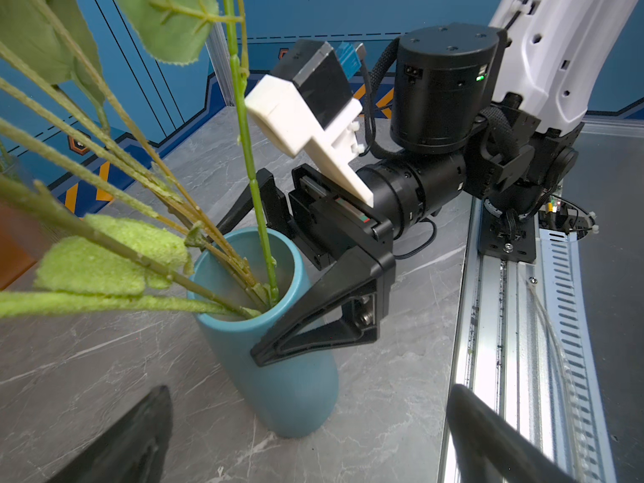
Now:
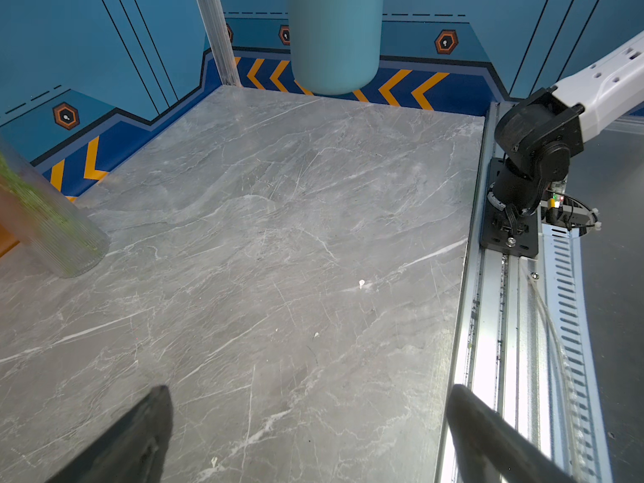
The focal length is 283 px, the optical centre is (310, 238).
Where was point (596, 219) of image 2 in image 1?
[593, 223]
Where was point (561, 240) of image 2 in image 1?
[559, 244]
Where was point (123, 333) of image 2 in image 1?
[132, 347]
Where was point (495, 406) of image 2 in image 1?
[496, 411]
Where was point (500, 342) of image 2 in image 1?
[500, 347]
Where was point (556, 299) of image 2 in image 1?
[555, 303]
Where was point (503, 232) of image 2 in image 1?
[500, 238]
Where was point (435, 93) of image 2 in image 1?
hidden
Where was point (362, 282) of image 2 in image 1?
hidden
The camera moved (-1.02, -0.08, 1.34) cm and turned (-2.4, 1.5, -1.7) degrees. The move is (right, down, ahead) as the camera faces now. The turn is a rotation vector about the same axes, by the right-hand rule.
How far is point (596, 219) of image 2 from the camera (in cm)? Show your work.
Same point in image 1: (593, 223)
Lens distortion: small
Corrected for the turn = (593, 223) rotated by (2.4, -1.5, 1.7) degrees = (580, 220)
Disparity in x = 580 - 596 = -16 px
Pixels from centre = 580 - 310 = 270 px
Depth = (focal length * move right - pixels from centre * move ahead) / disparity = (283 * (-1.02) - 270 * 1.34) / (-16) = (-288.66 - 361.8) / (-16) = -650.46 / (-16) = 40.7 cm
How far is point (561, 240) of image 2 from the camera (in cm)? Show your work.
Same point in image 1: (559, 244)
Lens distortion: small
Corrected for the turn = (559, 244) rotated by (2.4, -1.5, 1.7) degrees = (546, 239)
Disparity in x = 546 - 561 = -15 px
Pixels from centre = 546 - 310 = 236 px
Depth = (focal length * move right - pixels from centre * move ahead) / disparity = (283 * (-1.02) - 236 * 1.34) / (-15) = (-288.66 - 316.24) / (-15) = -604.9 / (-15) = 40.3 cm
